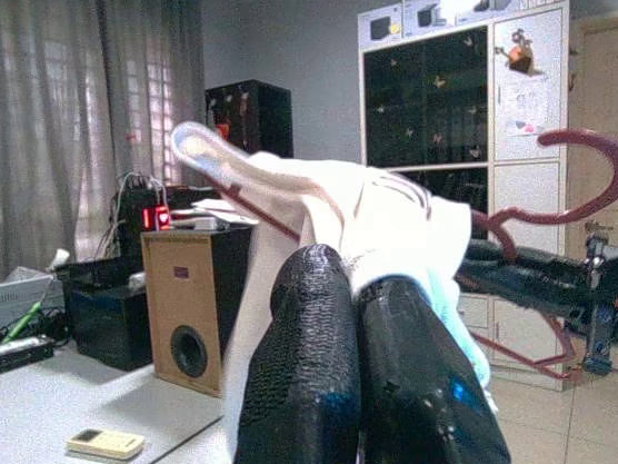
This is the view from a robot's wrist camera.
Query: Compute the norm of the vector from pixel column 361, row 279 to pixel column 7, row 318. [millimeters] Digits only.
Result: 1346
Query: Compute the norm of the vector from pixel column 386, row 264 to pixel column 181, row 348. [millimeters] Digits only.
Result: 929
Query: Compute the norm of the vector from pixel column 414, row 282 to pixel column 117, row 303. [millimeters] Digits only.
Result: 1041
Query: Distance of pixel column 361, row 279 from the lens in millimeters? Digits only.
Result: 79
Query: What depth does the camera see pixel column 181, row 348 at in millimeters? Digits only.
Result: 935
